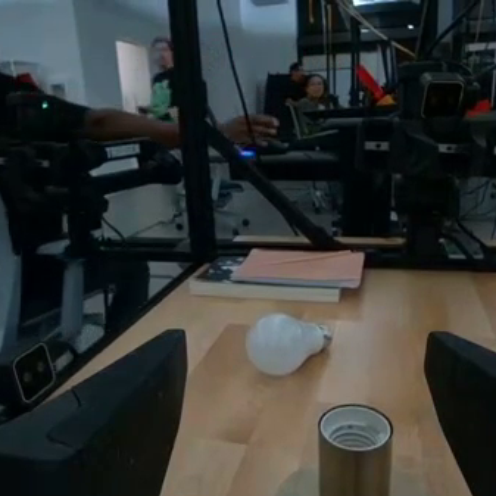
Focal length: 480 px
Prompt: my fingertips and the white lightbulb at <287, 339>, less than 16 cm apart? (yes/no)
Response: No

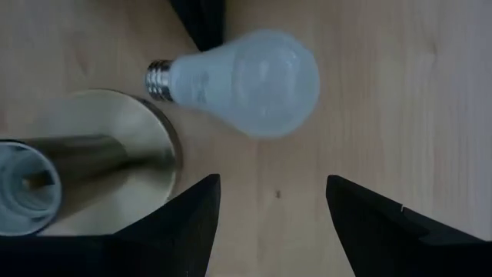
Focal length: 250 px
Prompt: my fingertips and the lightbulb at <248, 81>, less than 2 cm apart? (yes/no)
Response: No

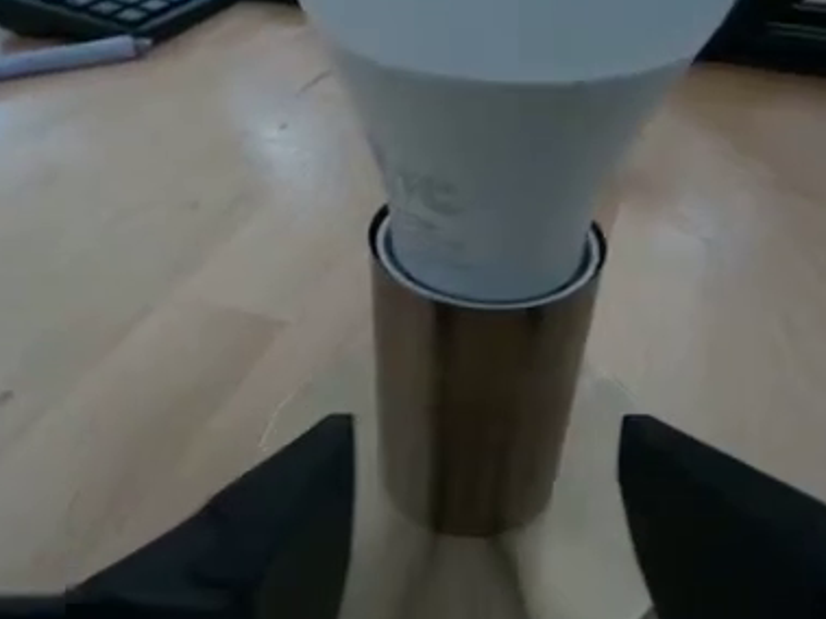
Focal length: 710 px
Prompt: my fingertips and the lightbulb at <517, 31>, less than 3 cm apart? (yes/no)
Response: No

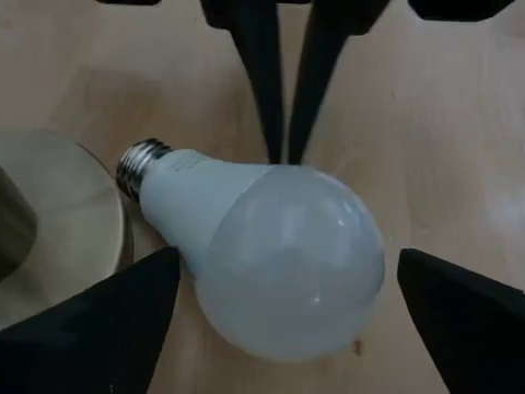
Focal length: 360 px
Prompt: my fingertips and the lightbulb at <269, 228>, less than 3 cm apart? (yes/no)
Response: Yes

